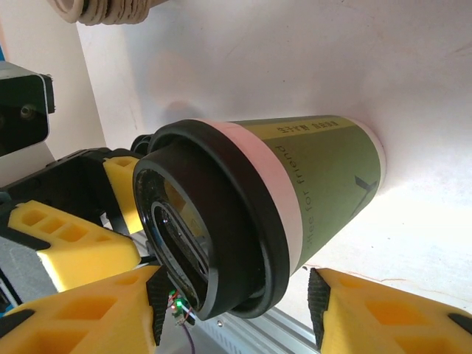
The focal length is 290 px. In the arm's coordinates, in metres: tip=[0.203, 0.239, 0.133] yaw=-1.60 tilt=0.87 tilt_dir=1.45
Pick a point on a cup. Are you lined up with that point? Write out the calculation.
Cup: at (317, 178)
Going straight down, the gripper lands at: (249, 274)
Error right in the picture ~ -0.005 m, after correcting for the viewing angle (in raw pixels, the point is right of the landing spot)
Error up in the picture ~ 0.023 m
Picture right, in the arm's axes = (cos(yaw), sin(yaw)) = (cos(-1.60), sin(-1.60)) = (-0.029, -1.000)
Picture up, in the arm's axes = (-sin(yaw), cos(yaw)) = (1.000, -0.029)
Move = error right * picture right + error up * picture up = -0.005 * (-0.029, -1.000) + 0.023 * (1.000, -0.029) = (0.023, 0.004) m
Target = tip + move = (0.203, 0.239) + (0.023, 0.004) = (0.226, 0.243) m
Length of the move = sqrt(0.023**2 + 0.004**2) = 0.023 m
Lined up (within 0.02 m)? 0.023 >= 0.02, so no
